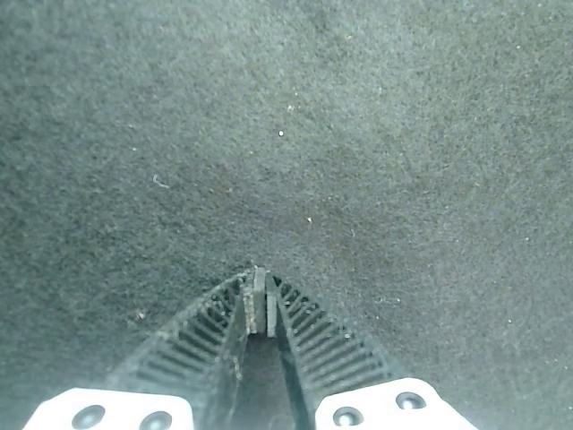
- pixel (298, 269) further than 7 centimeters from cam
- Yes
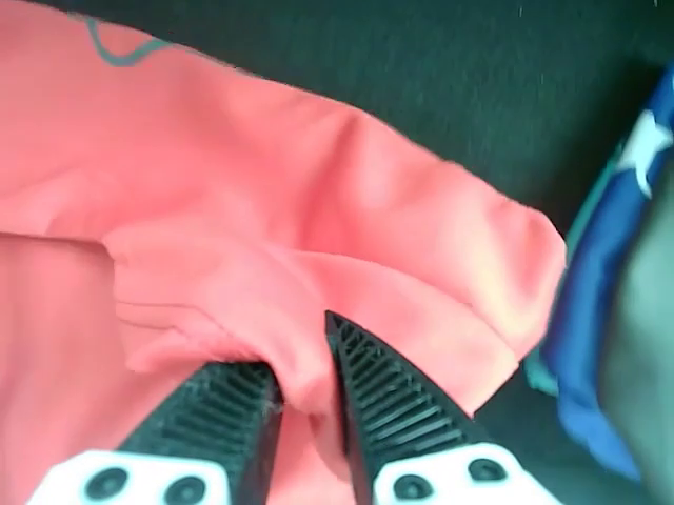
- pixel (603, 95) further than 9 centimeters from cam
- Yes
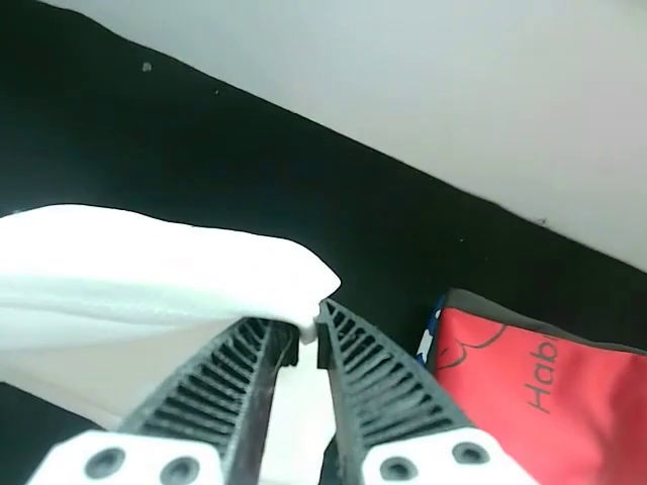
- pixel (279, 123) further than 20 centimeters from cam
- Yes
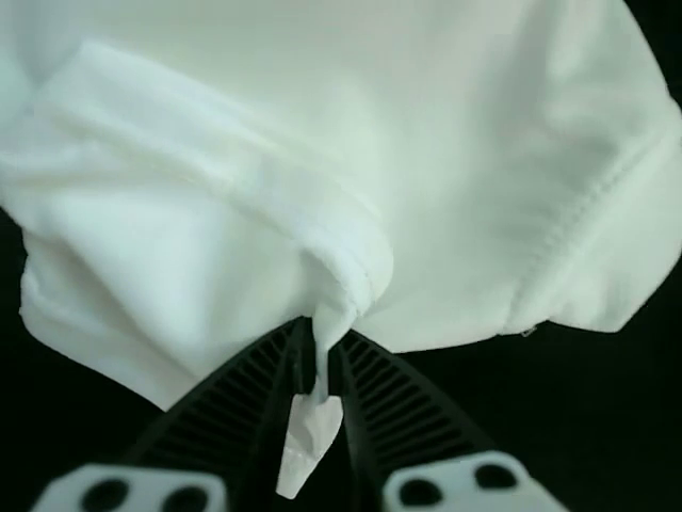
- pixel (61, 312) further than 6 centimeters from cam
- Yes
